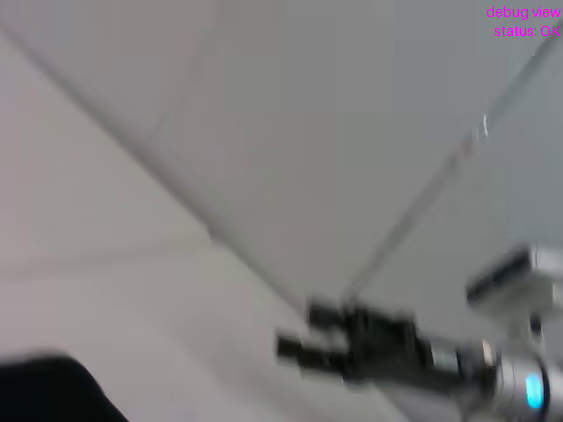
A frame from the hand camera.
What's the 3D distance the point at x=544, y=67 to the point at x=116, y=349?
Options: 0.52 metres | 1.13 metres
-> 0.52 metres
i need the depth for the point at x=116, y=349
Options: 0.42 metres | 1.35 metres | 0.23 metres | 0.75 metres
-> 0.42 metres
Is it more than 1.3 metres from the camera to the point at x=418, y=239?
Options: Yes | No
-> No
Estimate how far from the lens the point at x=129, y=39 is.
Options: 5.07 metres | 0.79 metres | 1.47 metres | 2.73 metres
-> 0.79 metres
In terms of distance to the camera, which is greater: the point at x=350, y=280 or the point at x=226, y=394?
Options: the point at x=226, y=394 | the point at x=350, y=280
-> the point at x=350, y=280
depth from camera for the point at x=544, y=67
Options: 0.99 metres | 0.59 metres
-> 0.59 metres
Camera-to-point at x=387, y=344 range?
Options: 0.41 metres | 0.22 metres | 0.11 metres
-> 0.41 metres
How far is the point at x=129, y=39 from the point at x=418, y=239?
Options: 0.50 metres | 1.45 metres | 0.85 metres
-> 0.50 metres
